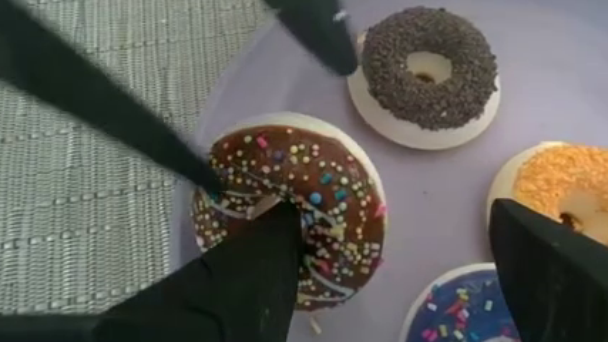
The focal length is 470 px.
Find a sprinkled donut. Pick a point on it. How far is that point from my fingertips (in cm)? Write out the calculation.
Where the fingertips would meet: at (389, 230), depth ≈ 10.9 cm
Sprinkled donut: at (286, 157), depth ≈ 9.9 cm
Ahead = object depth − fingertip depth = 9.9 − 10.9 = -1.0 cm
Right of the fingertips ≈ -2.3 cm
Down from the fingertips ≈ -1.7 cm
Distance = √(ahead² + right² + down²) = √((-1.0)² + (-2.3)² + (-1.7)²) = 3.0 cm
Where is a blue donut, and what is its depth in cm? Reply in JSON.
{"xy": [457, 324], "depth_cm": 11.3}
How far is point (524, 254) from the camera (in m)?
0.088
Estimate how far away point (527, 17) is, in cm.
17.4
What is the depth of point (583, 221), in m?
0.131
